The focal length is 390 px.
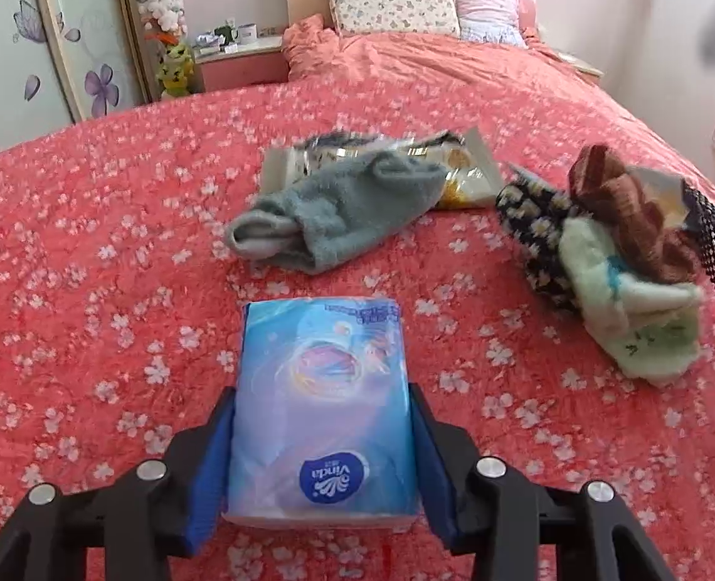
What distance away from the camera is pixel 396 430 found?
102 mm

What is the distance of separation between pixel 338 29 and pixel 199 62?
682 mm

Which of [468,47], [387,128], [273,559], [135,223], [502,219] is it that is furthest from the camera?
[468,47]

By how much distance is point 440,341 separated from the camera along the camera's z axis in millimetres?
161

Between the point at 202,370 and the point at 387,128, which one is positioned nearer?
the point at 202,370

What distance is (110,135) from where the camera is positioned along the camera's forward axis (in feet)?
1.02

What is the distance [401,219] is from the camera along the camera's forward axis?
19.7cm

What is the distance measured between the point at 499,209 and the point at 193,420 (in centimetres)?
16.3

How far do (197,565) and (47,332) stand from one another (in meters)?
0.14

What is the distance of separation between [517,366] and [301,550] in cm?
11.2

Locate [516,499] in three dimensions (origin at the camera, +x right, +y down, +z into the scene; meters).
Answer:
(0.034, 0.042, 0.066)

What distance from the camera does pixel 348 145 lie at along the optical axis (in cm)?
21.5

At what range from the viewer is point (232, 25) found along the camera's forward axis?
1.61 metres

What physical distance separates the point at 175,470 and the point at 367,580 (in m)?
0.07

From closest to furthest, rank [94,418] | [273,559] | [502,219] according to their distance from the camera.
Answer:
1. [273,559]
2. [94,418]
3. [502,219]

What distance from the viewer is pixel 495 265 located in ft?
0.64

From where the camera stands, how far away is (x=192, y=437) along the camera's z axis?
8.5 centimetres

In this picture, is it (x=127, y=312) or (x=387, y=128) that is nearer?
(x=127, y=312)

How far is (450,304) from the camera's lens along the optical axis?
0.17 metres

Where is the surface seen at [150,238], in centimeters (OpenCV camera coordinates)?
(-12.1, -3.2, 20.1)

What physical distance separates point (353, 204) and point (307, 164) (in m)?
0.04

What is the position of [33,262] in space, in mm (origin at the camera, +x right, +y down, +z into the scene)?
(-210, -21, 186)

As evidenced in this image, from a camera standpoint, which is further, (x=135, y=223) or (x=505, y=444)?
(x=135, y=223)
